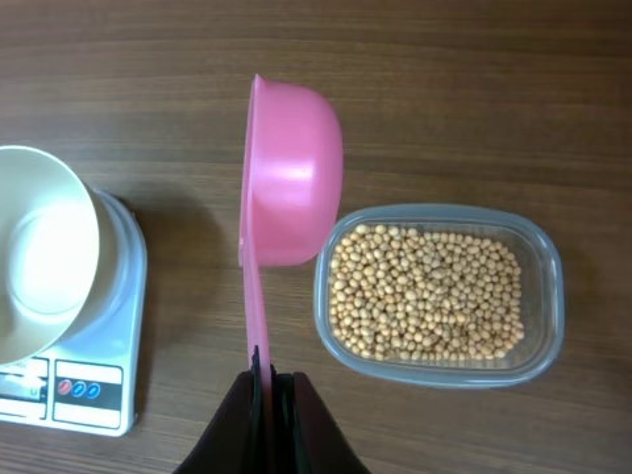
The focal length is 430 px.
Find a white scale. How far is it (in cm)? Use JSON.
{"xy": [66, 390], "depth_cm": 37.7}
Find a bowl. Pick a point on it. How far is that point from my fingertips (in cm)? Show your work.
Where the fingertips would meet: pixel (273, 393), depth ≈ 9.5 cm
Bowl: pixel (482, 223), depth ≈ 29.3 cm
Ahead = object depth − fingertip depth = 29.3 − 9.5 = 19.8 cm
Right of the fingertips ≈ 14.3 cm
Down from the fingertips ≈ -4.4 cm
Total distance = √(ahead² + right² + down²) = √(19.8² + 14.3² + (-4.4)²) = 24.8 cm
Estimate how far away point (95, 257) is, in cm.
29.9
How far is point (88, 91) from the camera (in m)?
0.45
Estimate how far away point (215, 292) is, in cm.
38.7
